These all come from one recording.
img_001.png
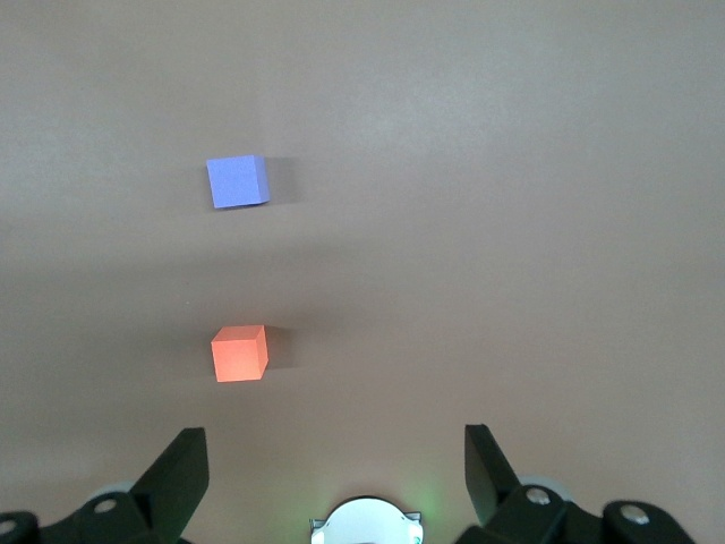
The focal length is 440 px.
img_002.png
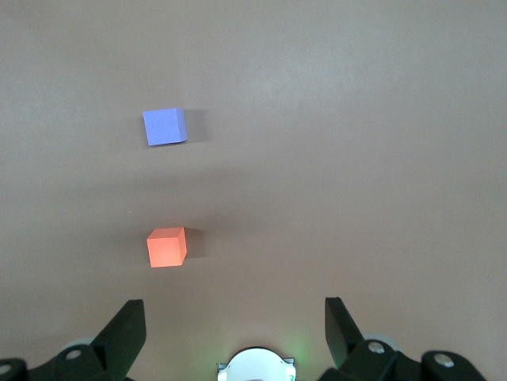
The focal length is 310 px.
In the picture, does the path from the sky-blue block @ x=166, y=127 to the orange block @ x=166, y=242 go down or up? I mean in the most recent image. down
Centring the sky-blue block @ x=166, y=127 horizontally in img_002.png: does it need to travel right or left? right
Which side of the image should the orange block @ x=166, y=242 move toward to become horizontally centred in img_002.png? right
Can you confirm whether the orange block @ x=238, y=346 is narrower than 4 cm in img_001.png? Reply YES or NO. NO
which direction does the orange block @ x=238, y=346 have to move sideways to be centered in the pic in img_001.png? right
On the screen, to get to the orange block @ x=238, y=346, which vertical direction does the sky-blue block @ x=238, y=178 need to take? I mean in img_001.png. down
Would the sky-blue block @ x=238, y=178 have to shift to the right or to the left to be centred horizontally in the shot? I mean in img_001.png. right
